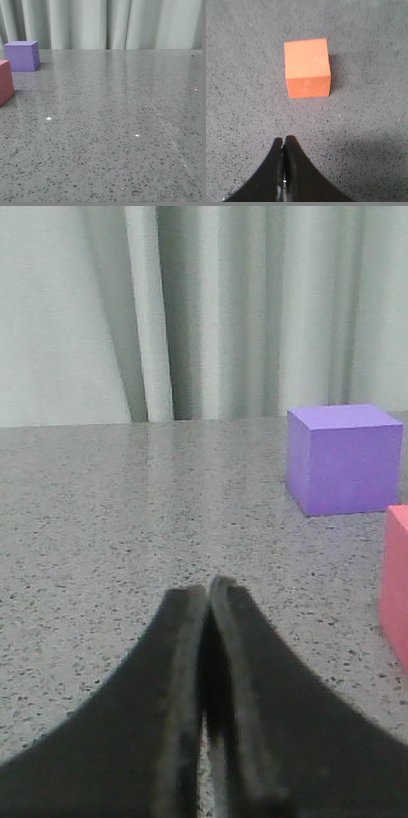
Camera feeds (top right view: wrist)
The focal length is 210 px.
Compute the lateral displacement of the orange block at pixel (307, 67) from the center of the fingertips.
Right by 2.6 centimetres
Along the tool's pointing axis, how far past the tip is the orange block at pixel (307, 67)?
16.9 centimetres
